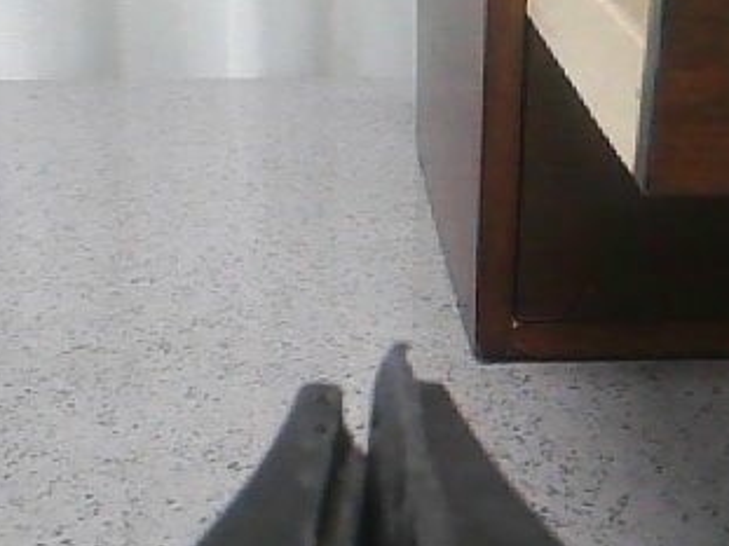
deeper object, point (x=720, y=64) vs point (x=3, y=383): point (x=3, y=383)
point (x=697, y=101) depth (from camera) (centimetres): 19.2
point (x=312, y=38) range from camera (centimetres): 79.4
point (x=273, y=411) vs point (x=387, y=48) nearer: point (x=273, y=411)
